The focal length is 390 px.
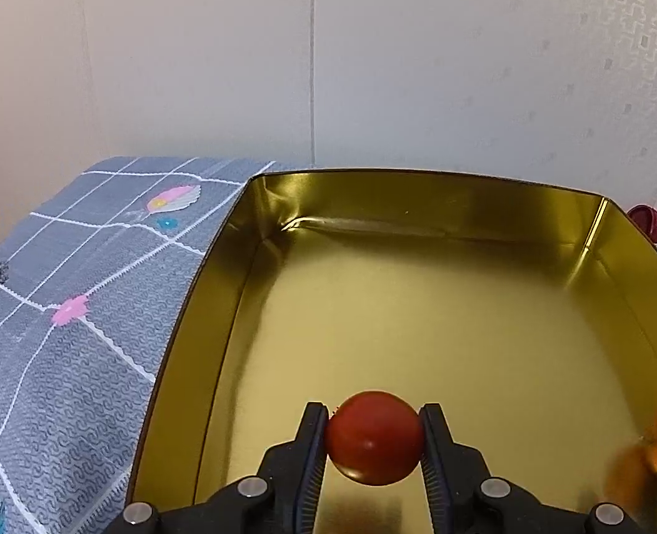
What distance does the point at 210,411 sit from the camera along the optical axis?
0.16 m

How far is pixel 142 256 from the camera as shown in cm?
26.6

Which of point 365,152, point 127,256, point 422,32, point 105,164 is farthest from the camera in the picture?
point 105,164

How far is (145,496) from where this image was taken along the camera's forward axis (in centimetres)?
9.3

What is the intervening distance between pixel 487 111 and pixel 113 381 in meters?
0.37

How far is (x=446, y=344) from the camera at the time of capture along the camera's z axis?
0.645 ft

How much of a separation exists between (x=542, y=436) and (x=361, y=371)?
3.81 inches

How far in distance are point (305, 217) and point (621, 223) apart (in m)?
0.24

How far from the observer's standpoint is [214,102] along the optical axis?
17.09 inches

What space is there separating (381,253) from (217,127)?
31.3 cm

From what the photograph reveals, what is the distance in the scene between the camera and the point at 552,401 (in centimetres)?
16.2

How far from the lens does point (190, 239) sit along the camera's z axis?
0.29 metres

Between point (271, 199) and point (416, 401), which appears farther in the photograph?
point (271, 199)

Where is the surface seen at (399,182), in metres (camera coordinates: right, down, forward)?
(0.049, -0.060, 0.261)

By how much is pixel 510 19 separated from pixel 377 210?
0.23m

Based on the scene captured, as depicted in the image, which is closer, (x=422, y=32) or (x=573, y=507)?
(x=573, y=507)

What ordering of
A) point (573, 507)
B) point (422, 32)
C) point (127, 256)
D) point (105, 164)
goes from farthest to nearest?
1. point (105, 164)
2. point (422, 32)
3. point (127, 256)
4. point (573, 507)

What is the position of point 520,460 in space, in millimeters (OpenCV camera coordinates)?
(85, 86, 140)

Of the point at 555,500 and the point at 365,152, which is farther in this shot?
the point at 365,152

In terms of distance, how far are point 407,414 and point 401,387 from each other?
0.269 feet

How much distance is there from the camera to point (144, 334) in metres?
0.20

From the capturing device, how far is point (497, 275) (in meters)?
0.24

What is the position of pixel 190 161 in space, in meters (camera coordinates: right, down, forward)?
(-0.165, -0.128, 0.423)
